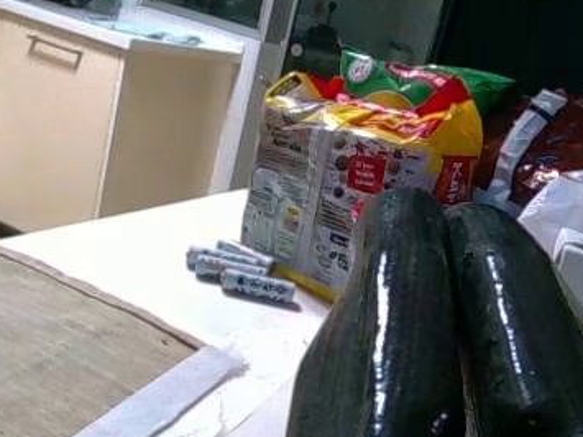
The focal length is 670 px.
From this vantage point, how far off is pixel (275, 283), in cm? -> 42.8 centimetres
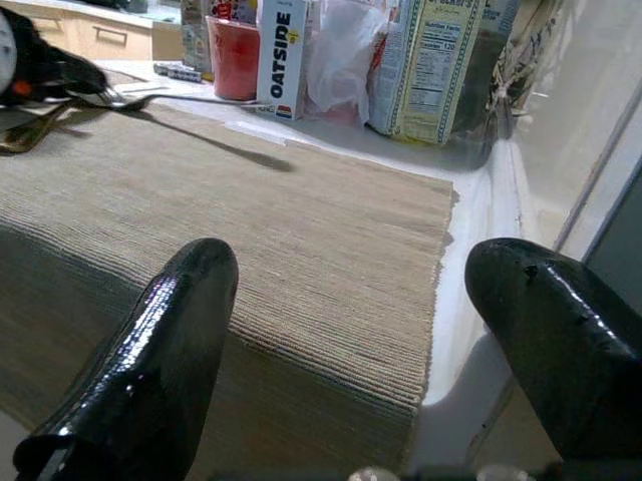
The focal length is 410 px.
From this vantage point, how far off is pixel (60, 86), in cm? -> 31.9 centimetres
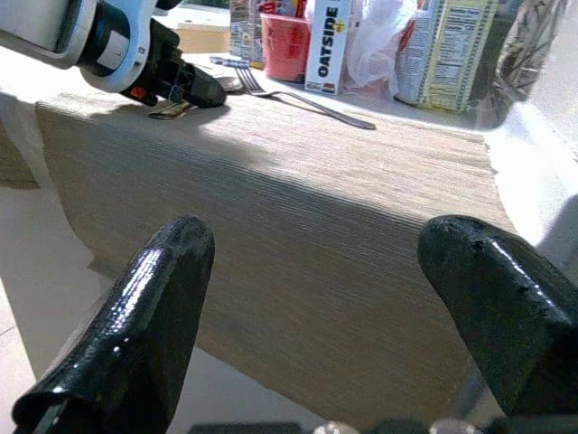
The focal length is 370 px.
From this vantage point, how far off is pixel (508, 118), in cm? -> 37.2 centimetres
